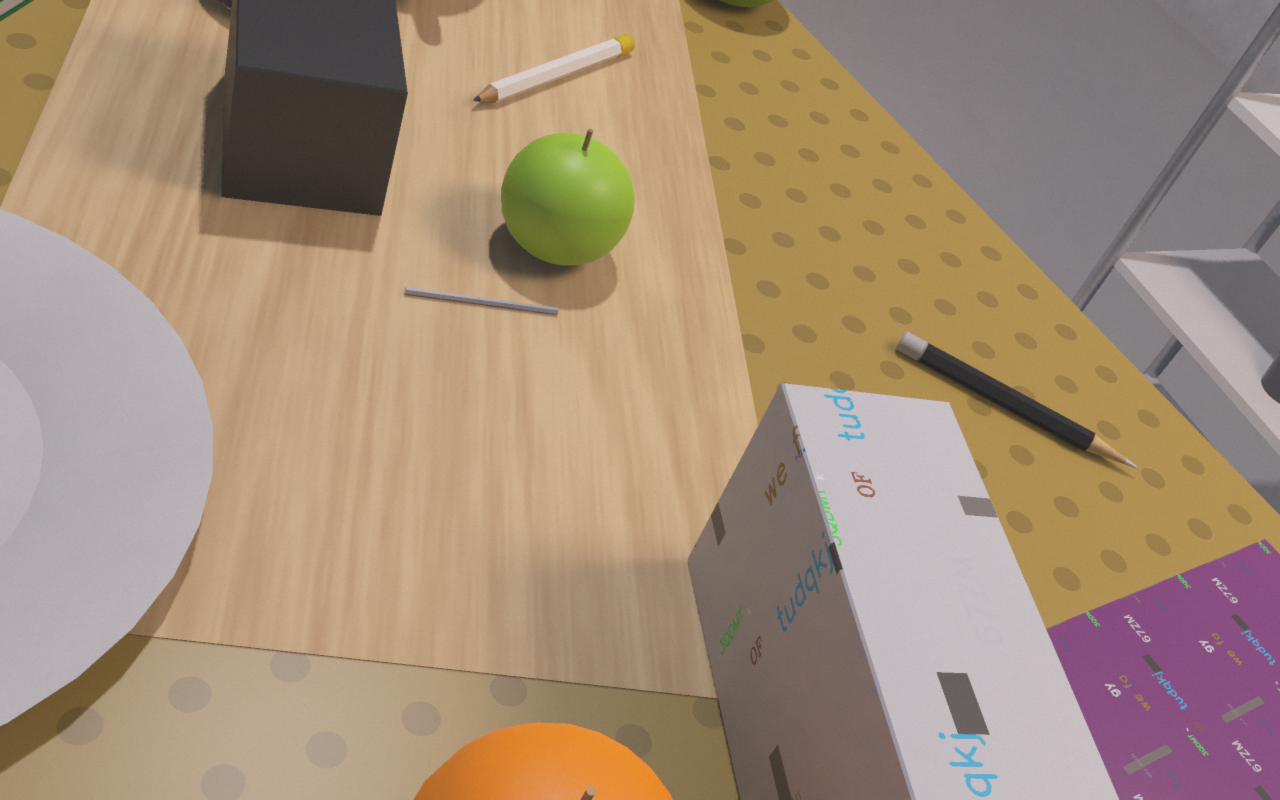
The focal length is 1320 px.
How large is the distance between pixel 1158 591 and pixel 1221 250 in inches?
48.17

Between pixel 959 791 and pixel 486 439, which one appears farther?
pixel 486 439

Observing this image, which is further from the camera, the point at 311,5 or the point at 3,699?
the point at 311,5

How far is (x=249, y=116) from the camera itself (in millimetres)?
540

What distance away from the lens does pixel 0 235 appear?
19.47 inches

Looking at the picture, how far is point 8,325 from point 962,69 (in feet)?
8.611

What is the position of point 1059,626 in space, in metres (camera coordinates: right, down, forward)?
(0.158, 0.085, 0.500)

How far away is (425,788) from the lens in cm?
35.1

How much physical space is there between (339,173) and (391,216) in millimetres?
33

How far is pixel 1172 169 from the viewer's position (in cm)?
144.3

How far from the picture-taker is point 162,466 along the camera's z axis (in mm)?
444

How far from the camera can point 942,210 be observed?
2.446 feet

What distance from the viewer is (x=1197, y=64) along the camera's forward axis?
326.7cm

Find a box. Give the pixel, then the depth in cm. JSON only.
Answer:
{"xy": [312, 103], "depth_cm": 54.2}

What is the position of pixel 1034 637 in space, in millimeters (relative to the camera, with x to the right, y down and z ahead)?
(116, 70, 391)

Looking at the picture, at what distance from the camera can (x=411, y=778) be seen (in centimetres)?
40.7

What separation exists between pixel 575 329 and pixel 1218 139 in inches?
110.65

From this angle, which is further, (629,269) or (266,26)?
(629,269)
